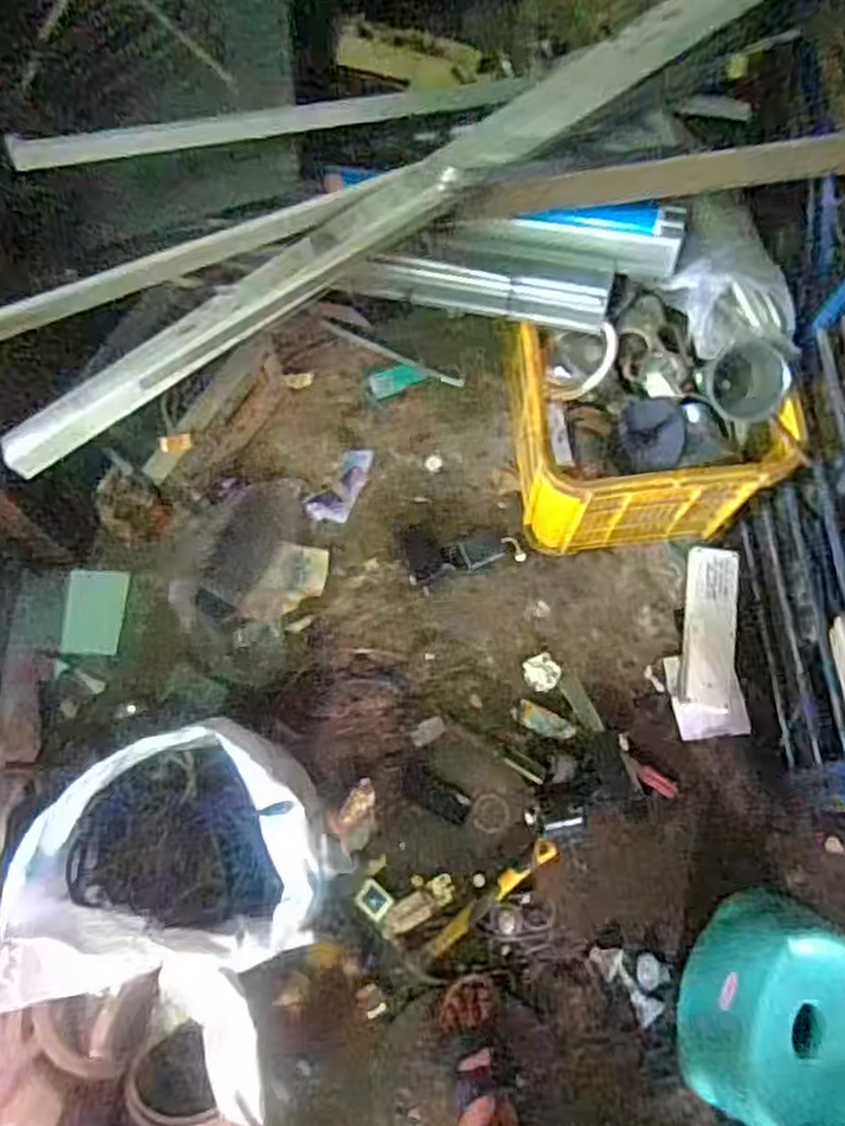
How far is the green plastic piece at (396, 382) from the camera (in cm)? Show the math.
Opposite edges: (367, 389), (424, 370)
True span across the view ~ 10.9 cm
Apparent span = sqrt((424 - 367)**2 + (389 - 370)**2) = 60 px
Focal length ~ 790 px
Distance = focal length * true span / apparent span = 790 * 10.9 / 60 = 143.5 cm
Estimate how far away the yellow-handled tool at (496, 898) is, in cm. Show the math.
Opposite edges: (423, 957), (555, 843)
True span across the view ~ 26.1 cm
Apparent span = sqrt((555 - 423)**2 + (957 - 843)**2) = 174 px
Distance = focal length * true span / apparent span = 790 * 26.1 / 174 = 118.5 cm
